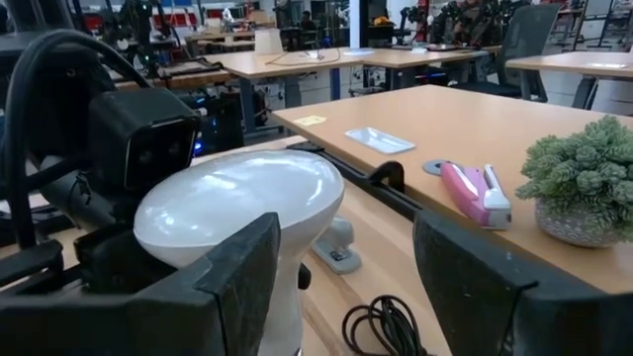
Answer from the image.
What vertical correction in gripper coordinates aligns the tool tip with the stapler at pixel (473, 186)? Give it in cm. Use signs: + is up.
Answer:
-12.3
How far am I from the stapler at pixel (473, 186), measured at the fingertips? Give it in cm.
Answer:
42.3
